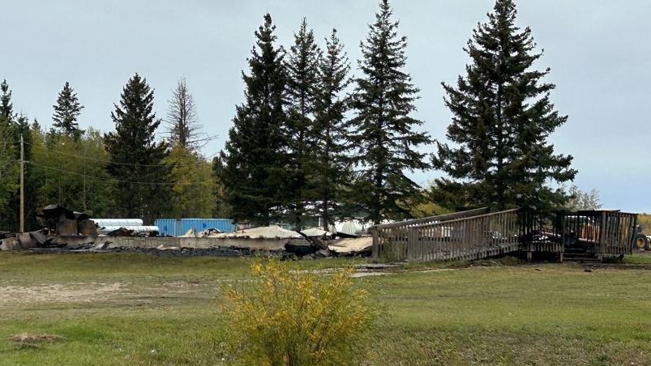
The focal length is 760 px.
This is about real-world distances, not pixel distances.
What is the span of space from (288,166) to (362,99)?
717cm

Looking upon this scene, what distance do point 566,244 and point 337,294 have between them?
2568cm

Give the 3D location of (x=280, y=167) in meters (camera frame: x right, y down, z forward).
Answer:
(-2.87, -1.00, 48.11)

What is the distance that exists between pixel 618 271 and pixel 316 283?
18.6m

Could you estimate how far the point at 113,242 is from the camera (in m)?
38.3

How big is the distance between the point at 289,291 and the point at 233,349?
47.3 inches

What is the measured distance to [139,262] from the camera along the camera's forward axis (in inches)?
1183

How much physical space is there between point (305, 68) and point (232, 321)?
138 ft

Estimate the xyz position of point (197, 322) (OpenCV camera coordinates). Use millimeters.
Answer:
(-2123, 2317, 12595)

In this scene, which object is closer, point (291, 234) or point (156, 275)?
point (156, 275)

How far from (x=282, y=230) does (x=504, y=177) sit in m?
11.1

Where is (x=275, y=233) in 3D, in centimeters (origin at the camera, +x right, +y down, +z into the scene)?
(-250, 252, 3790)

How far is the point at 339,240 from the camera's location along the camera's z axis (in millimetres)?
35005

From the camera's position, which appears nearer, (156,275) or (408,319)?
(408,319)

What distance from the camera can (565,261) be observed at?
31.9 meters

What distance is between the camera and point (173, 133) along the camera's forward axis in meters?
79.2

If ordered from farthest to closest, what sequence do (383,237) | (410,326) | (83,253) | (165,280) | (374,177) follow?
(374,177) > (83,253) > (383,237) > (165,280) > (410,326)

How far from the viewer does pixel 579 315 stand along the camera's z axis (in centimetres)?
1397

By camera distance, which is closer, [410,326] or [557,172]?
[410,326]

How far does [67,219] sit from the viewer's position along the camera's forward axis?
43085mm

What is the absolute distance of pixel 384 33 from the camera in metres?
44.4

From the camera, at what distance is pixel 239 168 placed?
167 feet

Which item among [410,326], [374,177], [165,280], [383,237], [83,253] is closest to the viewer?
[410,326]
